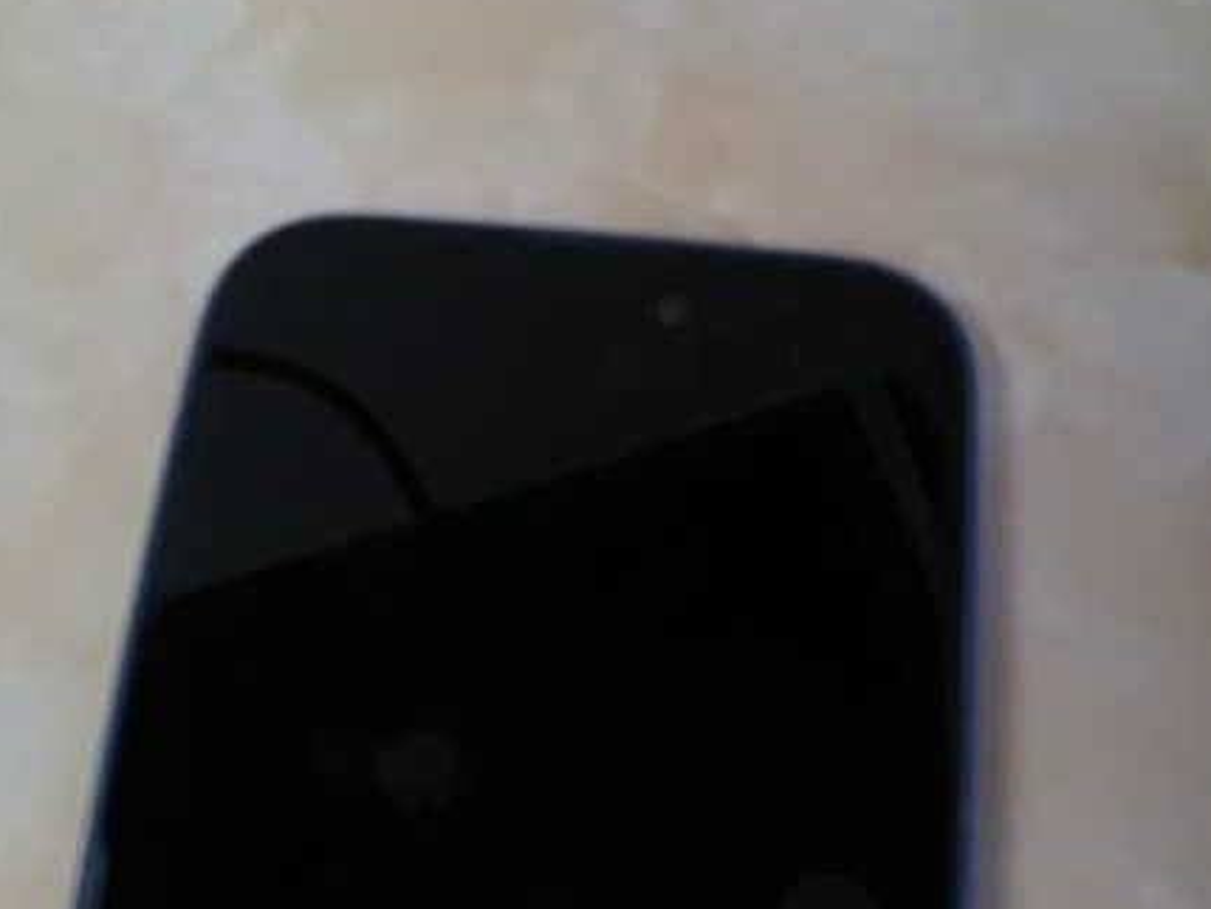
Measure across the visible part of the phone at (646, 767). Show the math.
Real span ≈ 7.3 cm
Endpoints: (109, 752), (970, 777)
Span in the image = √((970 - 109)² + (777 - 752)²) = 861 px
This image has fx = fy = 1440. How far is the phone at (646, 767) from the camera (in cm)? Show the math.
Distance = focal length · real span / span in the image = 1440 · 7.3 / 861 = 12.2 cm
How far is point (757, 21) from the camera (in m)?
0.154
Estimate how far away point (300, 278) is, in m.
0.131
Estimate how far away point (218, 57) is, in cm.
14.6
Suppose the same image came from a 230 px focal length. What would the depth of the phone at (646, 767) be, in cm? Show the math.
Distance = focal length · real span / span in the image = 230 · 7.3 / 861 = 2.0 cm
